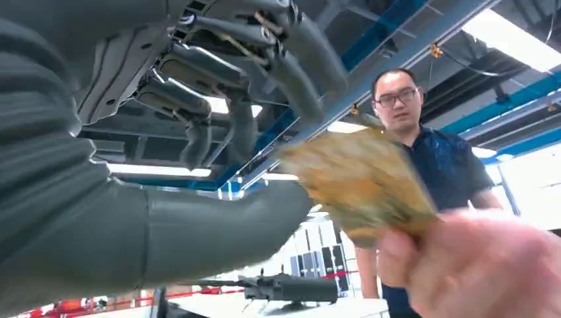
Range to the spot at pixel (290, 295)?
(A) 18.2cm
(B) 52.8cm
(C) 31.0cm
B
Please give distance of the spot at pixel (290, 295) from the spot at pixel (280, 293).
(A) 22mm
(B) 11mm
A
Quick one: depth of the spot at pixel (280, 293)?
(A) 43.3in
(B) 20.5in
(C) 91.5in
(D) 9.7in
B
